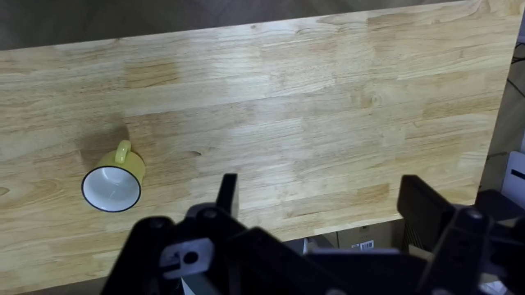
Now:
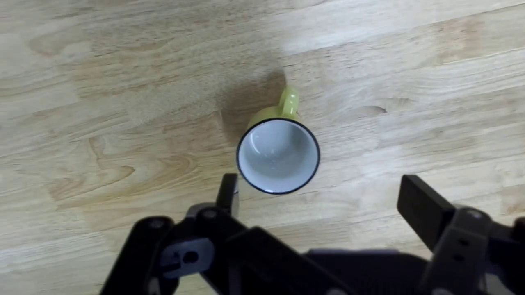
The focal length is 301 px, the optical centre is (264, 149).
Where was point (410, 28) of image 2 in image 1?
[211, 105]
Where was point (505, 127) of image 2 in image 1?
[278, 166]
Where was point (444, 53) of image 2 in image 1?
[235, 121]
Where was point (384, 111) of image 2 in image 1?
[200, 154]
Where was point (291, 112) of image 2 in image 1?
[121, 159]
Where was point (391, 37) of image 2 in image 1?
[199, 110]
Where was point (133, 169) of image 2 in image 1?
[8, 190]
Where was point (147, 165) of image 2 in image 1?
[21, 187]
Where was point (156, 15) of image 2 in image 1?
[23, 84]
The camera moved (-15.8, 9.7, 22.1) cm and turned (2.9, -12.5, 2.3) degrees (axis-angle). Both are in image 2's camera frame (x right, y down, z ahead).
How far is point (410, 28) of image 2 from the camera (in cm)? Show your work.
Match in image 1: (211, 105)
Lens distortion: small
Corrected for the turn = (211, 105) rotated by (-2.9, 12.5, -2.3) degrees = (276, 122)
Disparity in x = 276 - 410 = -134 px
Pixels from centre = 276 - 264 = 12 px
Depth = (focal length * move right - pixels from centre * move ahead) / disparity = (301 * (-15.8) - 12 * 22.1) / (-134) = (-4755.8 - 265.2) / (-134) = -5021 / (-134) = 37.5 cm
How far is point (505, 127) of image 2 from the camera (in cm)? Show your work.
Match in image 1: (278, 166)
Lens distortion: small
Corrected for the turn = (278, 166) rotated by (-2.9, 12.5, -2.3) degrees = (347, 180)
Disparity in x = 347 - 505 = -158 px
Pixels from centre = 347 - 264 = 83 px
Depth = (focal length * move right - pixels from centre * move ahead) / disparity = (301 * (-15.8) - 83 * 22.1) / (-158) = (-4755.8 - 1834.3) / (-158) = -6590.1 / (-158) = 41.7 cm
